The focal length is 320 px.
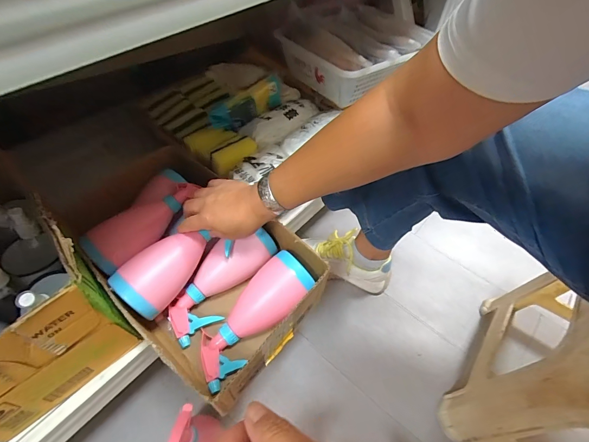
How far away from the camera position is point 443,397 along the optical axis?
24.54 inches

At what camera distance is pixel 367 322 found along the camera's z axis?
73.4 centimetres

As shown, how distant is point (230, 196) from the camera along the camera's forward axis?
0.443 metres

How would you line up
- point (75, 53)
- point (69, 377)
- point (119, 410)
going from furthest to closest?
point (119, 410)
point (69, 377)
point (75, 53)

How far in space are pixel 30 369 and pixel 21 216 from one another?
18.4 cm

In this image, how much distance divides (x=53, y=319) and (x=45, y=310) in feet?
0.075

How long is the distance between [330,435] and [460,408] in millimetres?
234

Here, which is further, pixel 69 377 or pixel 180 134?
pixel 180 134

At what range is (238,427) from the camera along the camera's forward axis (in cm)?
20.0

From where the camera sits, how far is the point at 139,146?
30.29 inches

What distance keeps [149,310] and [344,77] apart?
21.03 inches

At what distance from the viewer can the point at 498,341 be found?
61.0cm

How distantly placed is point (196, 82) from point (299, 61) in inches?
10.24

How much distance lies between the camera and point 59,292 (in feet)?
1.108

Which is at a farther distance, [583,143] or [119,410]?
[119,410]

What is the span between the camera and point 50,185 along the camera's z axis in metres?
0.619

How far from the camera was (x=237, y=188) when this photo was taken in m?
0.453

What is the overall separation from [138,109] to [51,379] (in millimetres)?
584

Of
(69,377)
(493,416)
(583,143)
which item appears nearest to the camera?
(583,143)

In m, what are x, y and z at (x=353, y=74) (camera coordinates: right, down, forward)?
(0.114, -0.282, 0.625)

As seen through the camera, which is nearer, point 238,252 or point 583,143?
point 583,143

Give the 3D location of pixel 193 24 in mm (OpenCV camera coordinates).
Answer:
(-83, -161, 267)

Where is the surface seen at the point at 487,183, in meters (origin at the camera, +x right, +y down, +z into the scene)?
(0.232, -0.045, 0.390)
